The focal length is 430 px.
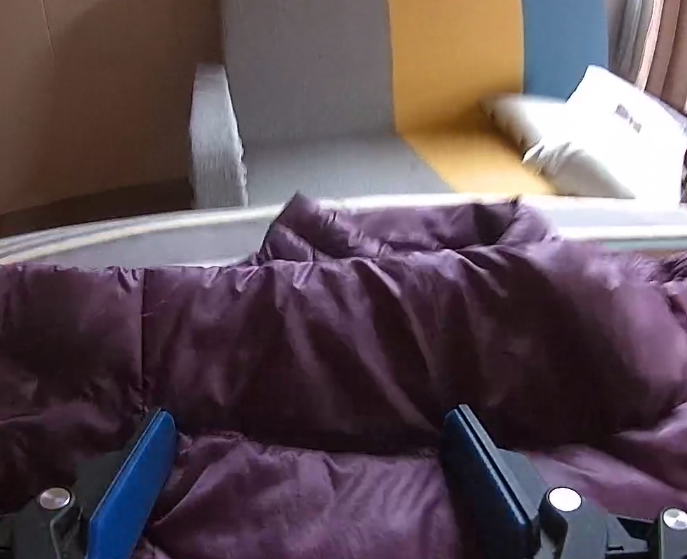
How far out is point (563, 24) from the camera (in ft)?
3.072

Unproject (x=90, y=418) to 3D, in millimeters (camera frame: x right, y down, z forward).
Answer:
(-75, 41, 107)

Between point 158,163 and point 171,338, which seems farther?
point 158,163

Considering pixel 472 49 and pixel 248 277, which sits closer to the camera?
pixel 248 277

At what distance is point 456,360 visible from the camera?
122mm

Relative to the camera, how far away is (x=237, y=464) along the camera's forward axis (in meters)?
0.106

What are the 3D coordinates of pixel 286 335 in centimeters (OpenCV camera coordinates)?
(-1.6, 1.6, 12.0)

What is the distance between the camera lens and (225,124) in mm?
542

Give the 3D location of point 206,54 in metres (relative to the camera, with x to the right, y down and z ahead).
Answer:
(-0.383, -0.659, 1.087)

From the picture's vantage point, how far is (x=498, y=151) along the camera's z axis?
89.5 cm

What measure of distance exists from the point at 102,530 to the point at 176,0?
129.8cm

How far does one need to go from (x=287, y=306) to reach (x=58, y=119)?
1.405 meters

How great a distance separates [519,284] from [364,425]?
0.066 meters

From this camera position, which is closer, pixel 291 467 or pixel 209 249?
pixel 291 467

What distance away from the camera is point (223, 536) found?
90 mm

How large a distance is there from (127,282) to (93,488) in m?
0.075

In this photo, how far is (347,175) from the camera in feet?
2.597

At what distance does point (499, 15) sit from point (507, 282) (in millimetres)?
1067

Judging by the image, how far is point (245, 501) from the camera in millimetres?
98

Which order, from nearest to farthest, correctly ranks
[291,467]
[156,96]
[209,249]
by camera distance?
[291,467] < [209,249] < [156,96]

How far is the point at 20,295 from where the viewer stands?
113 mm

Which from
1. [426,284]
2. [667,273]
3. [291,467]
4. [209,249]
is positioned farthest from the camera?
[209,249]

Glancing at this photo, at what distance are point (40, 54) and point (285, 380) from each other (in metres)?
1.414
